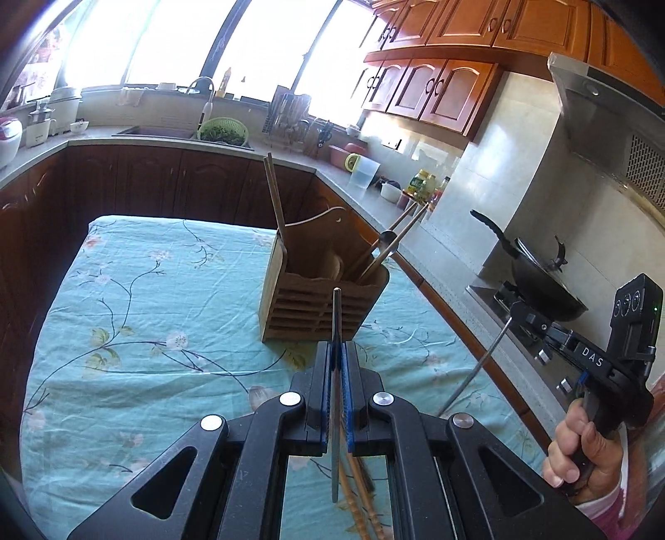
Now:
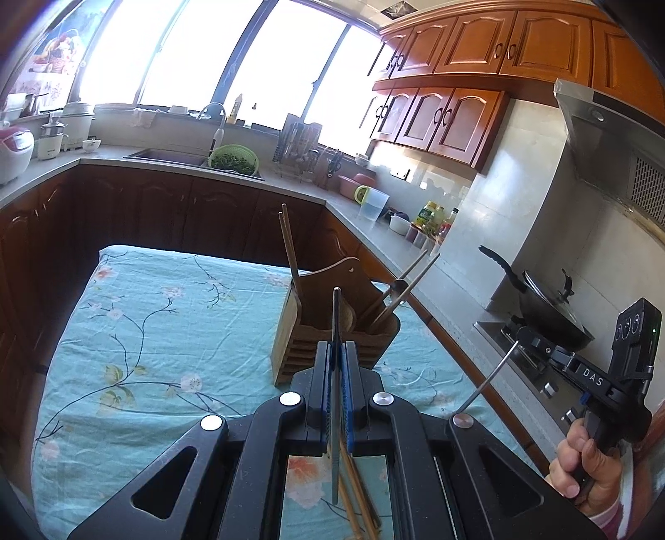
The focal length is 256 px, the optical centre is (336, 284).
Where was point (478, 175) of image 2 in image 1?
[470, 144]
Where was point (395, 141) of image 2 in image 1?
[386, 111]
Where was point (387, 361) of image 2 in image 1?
[377, 319]
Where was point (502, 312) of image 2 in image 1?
[494, 280]
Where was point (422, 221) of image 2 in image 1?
[413, 189]
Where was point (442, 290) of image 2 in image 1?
[434, 255]
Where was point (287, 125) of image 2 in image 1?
[277, 97]
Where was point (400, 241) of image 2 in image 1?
[391, 209]
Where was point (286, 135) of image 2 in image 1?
[276, 106]
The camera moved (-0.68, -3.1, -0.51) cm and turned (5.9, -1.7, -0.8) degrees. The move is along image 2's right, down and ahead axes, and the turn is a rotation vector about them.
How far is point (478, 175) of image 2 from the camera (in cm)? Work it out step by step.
Same point in image 1: (470, 144)
Lens distortion: too large to triangulate
Depth by eye ≈ 89.3 cm
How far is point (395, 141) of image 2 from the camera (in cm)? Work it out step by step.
Same point in image 1: (386, 111)
Lens distortion: too large to triangulate
Depth by eye ≈ 130.0 cm
